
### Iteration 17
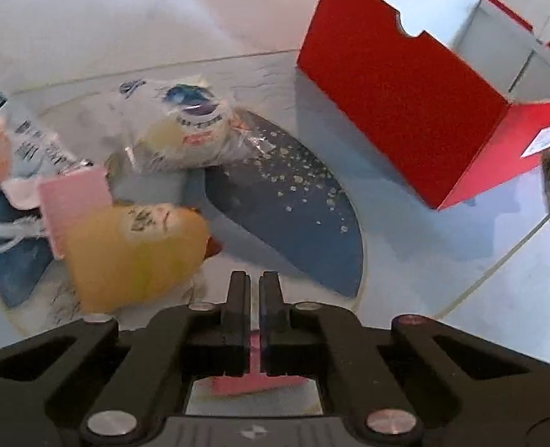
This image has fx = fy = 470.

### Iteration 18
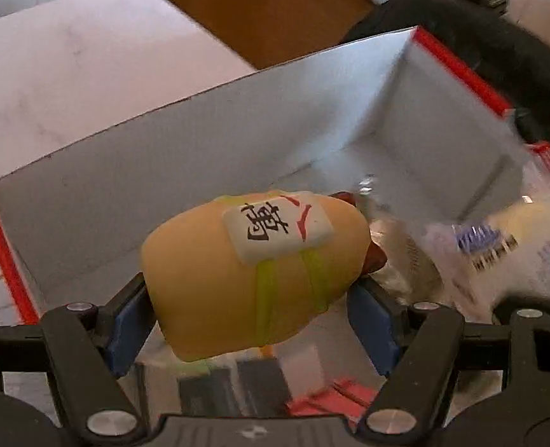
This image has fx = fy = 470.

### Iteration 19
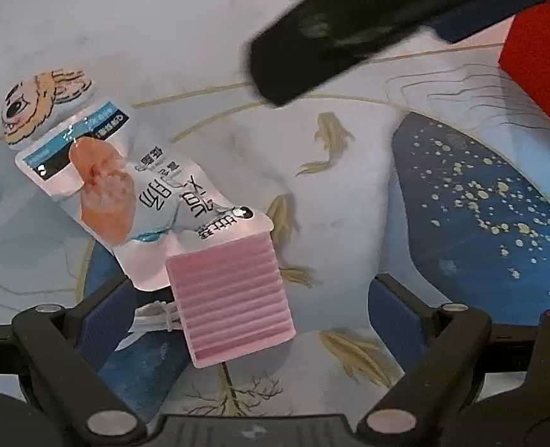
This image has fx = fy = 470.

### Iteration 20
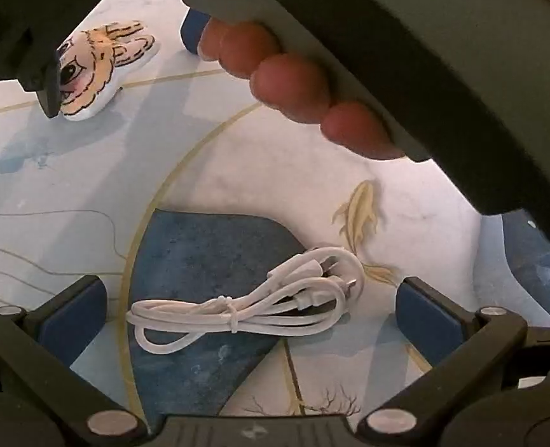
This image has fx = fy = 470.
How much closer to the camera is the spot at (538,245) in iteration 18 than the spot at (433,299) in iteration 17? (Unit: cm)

15.9 centimeters

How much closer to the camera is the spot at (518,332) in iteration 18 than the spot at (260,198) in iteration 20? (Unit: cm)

10.2 centimeters

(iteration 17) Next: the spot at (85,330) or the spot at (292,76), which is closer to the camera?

The spot at (85,330)

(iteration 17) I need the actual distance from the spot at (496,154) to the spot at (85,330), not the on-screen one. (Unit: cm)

About 33.5 centimeters

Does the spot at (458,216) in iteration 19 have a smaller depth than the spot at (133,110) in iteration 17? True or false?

True

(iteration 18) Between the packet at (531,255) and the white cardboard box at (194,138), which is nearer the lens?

The packet

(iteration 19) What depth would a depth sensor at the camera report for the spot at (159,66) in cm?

About 28.5 centimeters

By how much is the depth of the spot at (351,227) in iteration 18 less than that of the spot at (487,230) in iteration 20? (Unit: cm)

6.5 centimeters

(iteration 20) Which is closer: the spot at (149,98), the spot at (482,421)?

The spot at (482,421)

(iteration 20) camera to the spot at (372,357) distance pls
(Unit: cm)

About 15.1 centimeters

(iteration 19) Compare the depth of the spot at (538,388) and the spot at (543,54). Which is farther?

The spot at (543,54)

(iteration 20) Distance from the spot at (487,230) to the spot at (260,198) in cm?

About 9.5 centimeters

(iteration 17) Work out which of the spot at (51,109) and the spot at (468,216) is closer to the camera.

The spot at (51,109)

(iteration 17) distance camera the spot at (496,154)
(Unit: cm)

About 33.9 centimeters

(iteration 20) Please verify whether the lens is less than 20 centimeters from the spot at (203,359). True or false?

True

